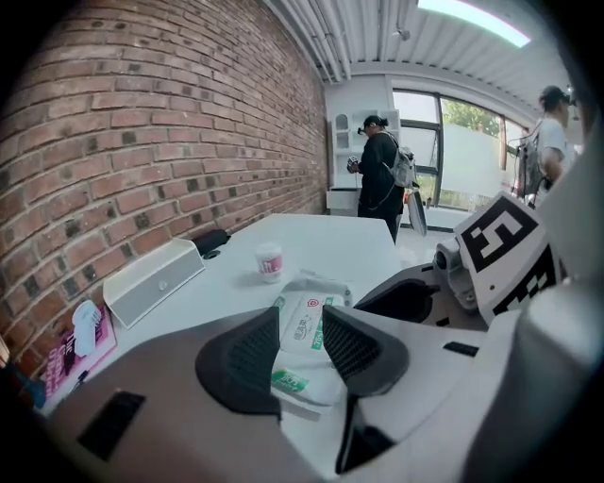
1. Estimate the distance between the camera and the spot at (x=312, y=205).
5.3 feet
2. From the camera's point of view, is the spot at (x=315, y=210) more than 13 feet away? (yes/no)
no
3. how much behind the spot at (x=284, y=246) is the spot at (x=315, y=125)
3.4 feet
4. Of the spot at (x=315, y=148) and the spot at (x=291, y=202), which one is farther from the camera?
the spot at (x=315, y=148)
5. how far apart the spot at (x=212, y=183) and the spot at (x=284, y=246)
1.2 feet
6. What distance separates the spot at (x=212, y=183) from the camera?
1.5 feet
7. The spot at (x=315, y=210) to the spot at (x=315, y=125), how far?
3.5 feet
8. So how far is the spot at (x=315, y=148) from the spot at (x=291, y=202)?
3.1 feet
